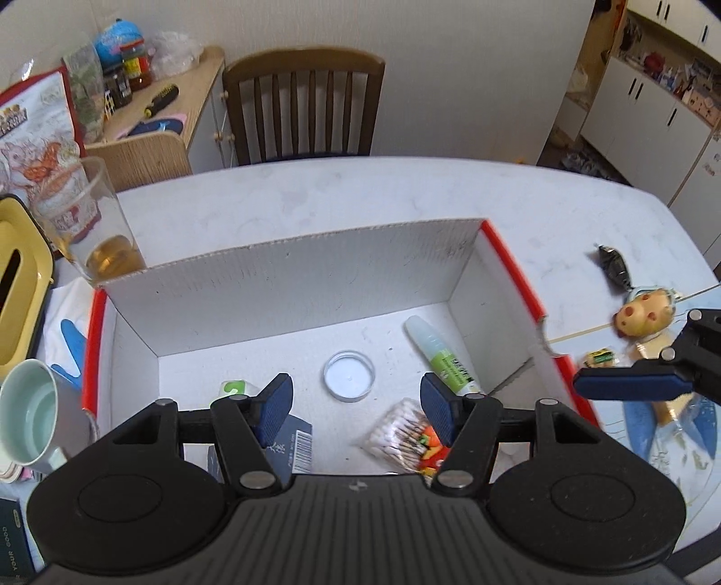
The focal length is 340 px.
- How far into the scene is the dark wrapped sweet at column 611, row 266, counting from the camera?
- 13.7 inches
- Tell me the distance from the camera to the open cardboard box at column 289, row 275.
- 9.0 inches
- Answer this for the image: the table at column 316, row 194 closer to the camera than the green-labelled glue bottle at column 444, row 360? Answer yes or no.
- no
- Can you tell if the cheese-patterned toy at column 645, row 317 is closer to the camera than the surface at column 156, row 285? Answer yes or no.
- no
